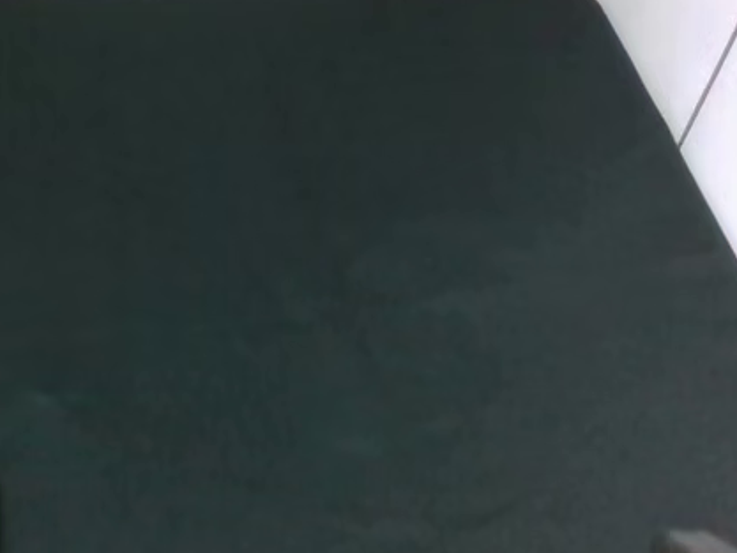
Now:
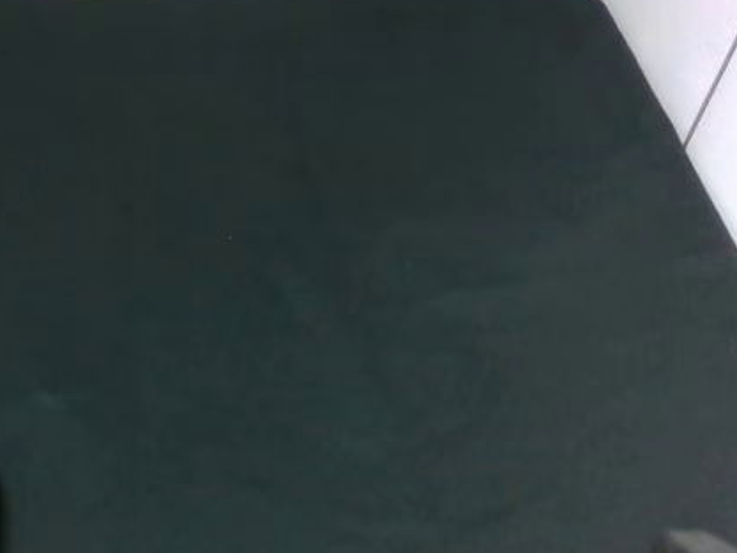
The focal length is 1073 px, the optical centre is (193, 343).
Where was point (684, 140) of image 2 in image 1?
[679, 140]
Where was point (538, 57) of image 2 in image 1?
[533, 57]
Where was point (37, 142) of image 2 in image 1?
[32, 141]
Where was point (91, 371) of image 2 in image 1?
[85, 371]
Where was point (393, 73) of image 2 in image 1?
[389, 73]
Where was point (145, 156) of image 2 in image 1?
[141, 155]
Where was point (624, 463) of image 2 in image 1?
[619, 464]
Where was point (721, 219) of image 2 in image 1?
[717, 220]
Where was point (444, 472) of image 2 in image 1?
[439, 473]
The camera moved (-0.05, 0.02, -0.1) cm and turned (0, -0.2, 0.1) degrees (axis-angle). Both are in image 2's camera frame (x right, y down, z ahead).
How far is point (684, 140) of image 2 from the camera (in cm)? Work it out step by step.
Match in image 1: (679, 140)
Lens distortion: small
Corrected for the turn = (679, 140) rotated by (0, 0.2, -0.1) degrees = (683, 139)
Disparity in x = 683 - 684 = -1 px, too small to triangulate
Depth: about 57.6 cm
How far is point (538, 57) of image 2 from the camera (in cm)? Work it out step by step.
Match in image 1: (533, 57)
Lens distortion: small
Corrected for the turn = (533, 57) rotated by (0, 0.2, -0.1) degrees = (537, 56)
Disparity in x = 537 - 538 = -1 px, too small to triangulate
Depth: about 60.8 cm
